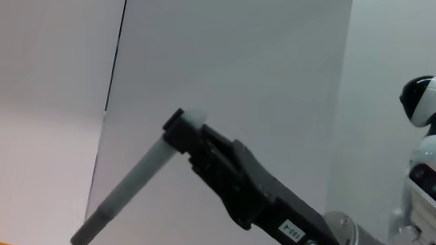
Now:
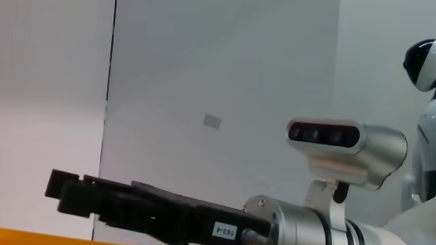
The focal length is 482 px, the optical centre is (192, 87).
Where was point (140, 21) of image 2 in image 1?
[146, 36]
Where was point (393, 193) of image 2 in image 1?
[380, 226]
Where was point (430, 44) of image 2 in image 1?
[428, 80]
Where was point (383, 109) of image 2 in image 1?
[376, 141]
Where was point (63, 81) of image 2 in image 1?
[65, 91]
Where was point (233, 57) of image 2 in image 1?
[237, 81]
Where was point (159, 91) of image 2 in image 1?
[159, 109]
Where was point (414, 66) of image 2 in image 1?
[411, 101]
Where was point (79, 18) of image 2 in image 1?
[87, 29]
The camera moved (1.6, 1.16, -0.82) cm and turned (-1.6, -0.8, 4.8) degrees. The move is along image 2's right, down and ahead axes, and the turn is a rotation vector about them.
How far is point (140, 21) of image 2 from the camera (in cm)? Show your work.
Match in image 1: (146, 36)
Lens distortion: small
Corrected for the turn = (146, 36) rotated by (1.6, 0.8, -4.8) degrees = (148, 26)
Shift in x = 148 − 140 = 8 px, too small to triangulate
Depth ≈ 89.4 cm
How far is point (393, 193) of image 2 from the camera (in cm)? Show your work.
Match in image 1: (380, 226)
Lens distortion: small
Corrected for the turn = (380, 226) rotated by (1.6, 0.8, -4.8) degrees = (397, 196)
Shift in x = 397 − 393 = 4 px, too small to triangulate
Depth ≈ 238.6 cm
